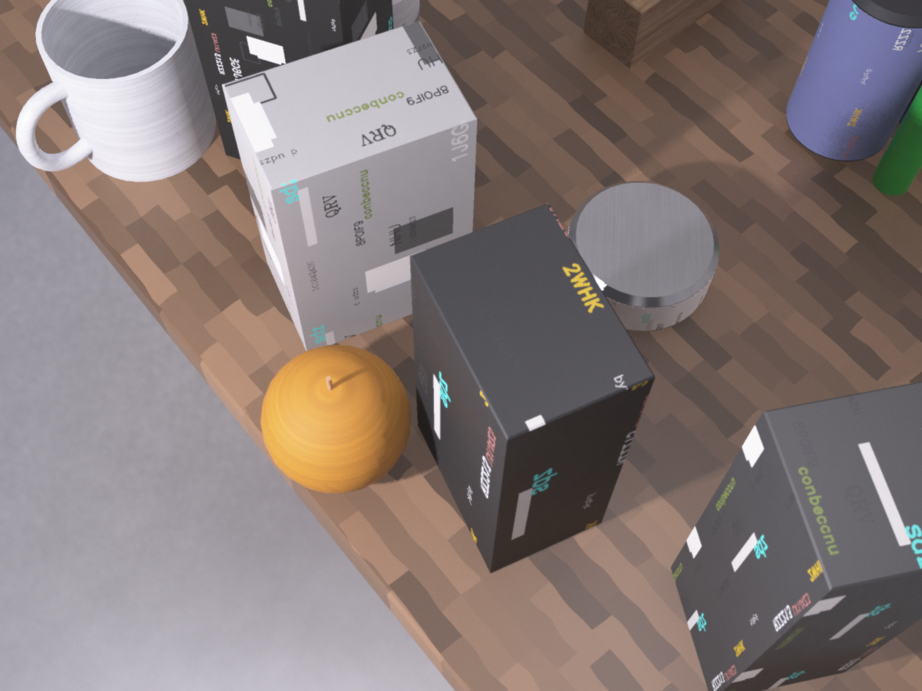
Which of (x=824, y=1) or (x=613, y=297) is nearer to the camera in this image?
(x=613, y=297)

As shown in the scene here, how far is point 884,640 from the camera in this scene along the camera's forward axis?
48.5 centimetres

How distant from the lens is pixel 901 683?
1.780 ft

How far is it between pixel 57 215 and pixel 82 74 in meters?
1.009

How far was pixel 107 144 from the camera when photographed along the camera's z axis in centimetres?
65.1

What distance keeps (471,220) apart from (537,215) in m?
0.118

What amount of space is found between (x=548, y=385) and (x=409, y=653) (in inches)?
38.26

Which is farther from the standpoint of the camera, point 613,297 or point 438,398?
point 613,297

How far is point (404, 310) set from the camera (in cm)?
63.0

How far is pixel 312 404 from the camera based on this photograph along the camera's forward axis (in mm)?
534

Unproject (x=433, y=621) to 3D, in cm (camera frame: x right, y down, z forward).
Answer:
(-1.4, 13.7, 55.4)

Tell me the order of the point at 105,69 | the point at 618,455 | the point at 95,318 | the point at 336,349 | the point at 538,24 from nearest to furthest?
the point at 618,455, the point at 336,349, the point at 105,69, the point at 538,24, the point at 95,318

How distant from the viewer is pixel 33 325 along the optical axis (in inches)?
60.43

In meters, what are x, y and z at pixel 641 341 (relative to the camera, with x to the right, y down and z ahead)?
(0.102, -0.002, 0.632)

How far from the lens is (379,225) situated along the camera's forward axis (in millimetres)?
548

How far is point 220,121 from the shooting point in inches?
25.98

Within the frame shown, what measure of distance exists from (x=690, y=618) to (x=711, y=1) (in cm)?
41.7
